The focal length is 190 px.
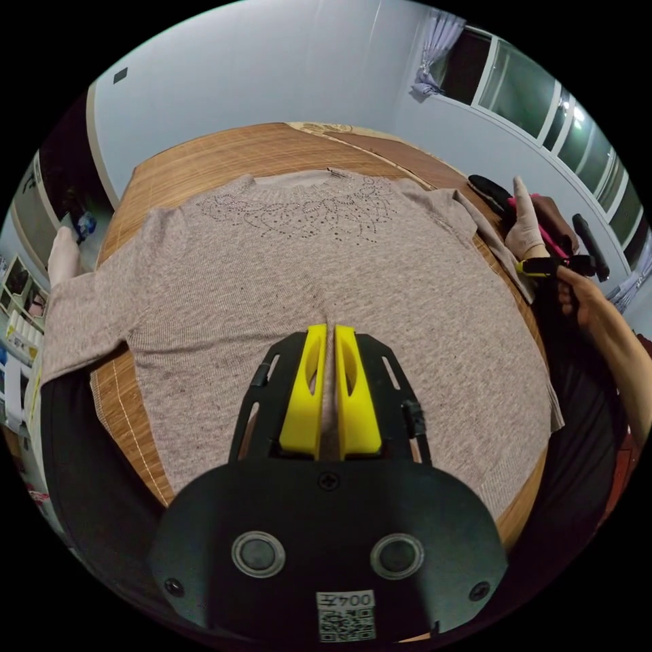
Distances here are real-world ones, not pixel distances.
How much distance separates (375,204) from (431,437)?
1.421 ft

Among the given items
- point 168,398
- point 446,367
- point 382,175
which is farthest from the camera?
point 382,175

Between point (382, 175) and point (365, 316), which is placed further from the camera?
point (382, 175)

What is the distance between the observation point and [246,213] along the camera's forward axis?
0.286 m

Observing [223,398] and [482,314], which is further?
[482,314]

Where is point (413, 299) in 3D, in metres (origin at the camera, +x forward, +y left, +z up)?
(0.259, -0.120, 0.046)

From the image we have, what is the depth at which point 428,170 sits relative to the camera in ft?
2.139

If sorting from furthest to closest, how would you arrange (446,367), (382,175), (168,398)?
(382,175)
(446,367)
(168,398)

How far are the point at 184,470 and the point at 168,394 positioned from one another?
8.1cm

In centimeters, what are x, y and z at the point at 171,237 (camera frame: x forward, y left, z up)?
(23.7, 27.2, 16.2)

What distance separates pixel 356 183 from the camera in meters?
0.395

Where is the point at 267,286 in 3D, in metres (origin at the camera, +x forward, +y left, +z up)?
(0.229, 0.078, 0.057)

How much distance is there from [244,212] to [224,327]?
0.230m

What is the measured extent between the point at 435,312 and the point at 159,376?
0.367 metres

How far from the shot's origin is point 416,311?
25.1 centimetres

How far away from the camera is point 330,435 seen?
15.9 centimetres

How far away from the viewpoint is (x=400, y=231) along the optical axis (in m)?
0.326

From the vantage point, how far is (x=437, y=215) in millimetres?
392

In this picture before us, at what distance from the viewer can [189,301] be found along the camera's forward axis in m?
0.201

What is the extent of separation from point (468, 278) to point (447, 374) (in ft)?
0.714

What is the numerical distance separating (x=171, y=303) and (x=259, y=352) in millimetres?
140

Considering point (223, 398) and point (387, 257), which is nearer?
point (223, 398)

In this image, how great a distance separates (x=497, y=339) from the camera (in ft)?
0.852
